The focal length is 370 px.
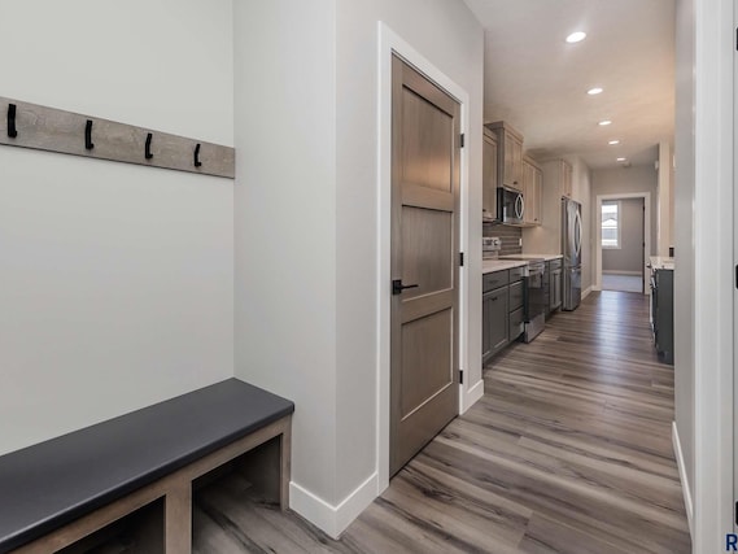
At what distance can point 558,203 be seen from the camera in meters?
5.77

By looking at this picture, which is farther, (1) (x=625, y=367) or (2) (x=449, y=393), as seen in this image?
(1) (x=625, y=367)

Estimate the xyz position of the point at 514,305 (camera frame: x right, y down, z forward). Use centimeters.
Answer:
(147, 29, 376)

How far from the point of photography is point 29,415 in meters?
1.25

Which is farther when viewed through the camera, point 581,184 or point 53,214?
point 581,184

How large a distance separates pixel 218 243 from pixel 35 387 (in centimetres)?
86

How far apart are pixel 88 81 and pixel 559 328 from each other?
5.02 m

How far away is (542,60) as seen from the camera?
310cm

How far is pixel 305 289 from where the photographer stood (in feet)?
4.94

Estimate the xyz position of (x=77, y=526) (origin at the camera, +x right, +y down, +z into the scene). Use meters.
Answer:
(-0.79, 0.67, 1.00)

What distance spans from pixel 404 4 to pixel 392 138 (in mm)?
664

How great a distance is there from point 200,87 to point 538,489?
2385 millimetres

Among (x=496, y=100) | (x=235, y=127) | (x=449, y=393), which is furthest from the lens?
(x=496, y=100)

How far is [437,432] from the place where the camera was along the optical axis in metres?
2.17

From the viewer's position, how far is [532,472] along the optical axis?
5.93ft

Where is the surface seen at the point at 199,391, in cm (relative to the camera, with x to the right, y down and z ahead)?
(-78, 52, 171)

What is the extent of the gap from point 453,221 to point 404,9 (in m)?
1.10

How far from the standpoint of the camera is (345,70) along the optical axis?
1417 mm

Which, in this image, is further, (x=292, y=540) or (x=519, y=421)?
(x=519, y=421)

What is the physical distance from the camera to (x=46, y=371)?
1.29m

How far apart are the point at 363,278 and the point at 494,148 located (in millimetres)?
3149

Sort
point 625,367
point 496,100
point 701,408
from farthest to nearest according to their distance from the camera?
point 496,100 → point 625,367 → point 701,408

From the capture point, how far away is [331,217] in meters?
1.40
